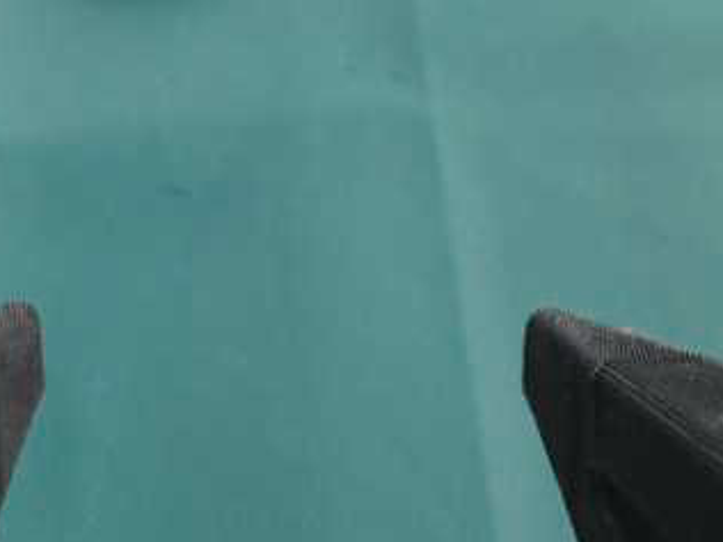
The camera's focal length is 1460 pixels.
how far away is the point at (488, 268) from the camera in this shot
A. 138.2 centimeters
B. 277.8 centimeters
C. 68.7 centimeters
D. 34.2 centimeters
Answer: D
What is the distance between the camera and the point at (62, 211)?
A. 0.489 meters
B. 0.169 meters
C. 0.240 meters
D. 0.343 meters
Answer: D
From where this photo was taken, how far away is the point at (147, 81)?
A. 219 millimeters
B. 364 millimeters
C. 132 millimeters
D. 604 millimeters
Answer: B
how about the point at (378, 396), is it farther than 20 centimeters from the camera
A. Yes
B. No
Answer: A
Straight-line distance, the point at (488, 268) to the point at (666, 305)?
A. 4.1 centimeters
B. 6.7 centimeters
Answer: A
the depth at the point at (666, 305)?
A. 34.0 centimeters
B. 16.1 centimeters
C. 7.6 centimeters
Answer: A
